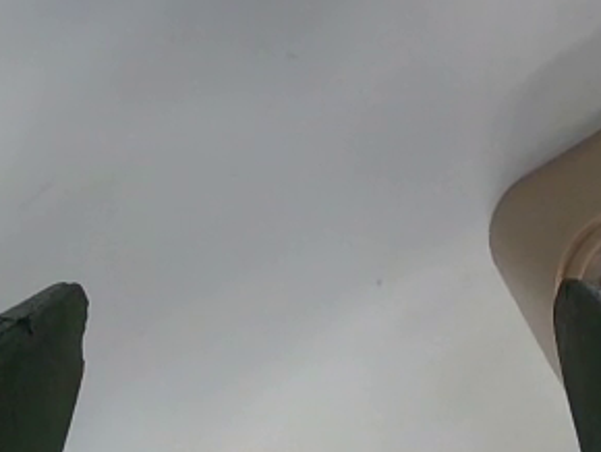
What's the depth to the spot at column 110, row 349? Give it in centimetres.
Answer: 25.9 cm.
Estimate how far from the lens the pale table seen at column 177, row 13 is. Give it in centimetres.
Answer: 23.5 cm.
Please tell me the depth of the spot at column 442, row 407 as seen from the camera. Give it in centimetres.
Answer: 27.9 cm.
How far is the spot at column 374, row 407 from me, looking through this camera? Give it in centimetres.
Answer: 27.5 cm.
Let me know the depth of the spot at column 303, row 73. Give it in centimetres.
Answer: 24.4 cm.
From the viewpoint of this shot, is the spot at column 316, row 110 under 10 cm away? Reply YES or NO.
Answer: NO.
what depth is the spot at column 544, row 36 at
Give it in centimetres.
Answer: 25.0 cm.
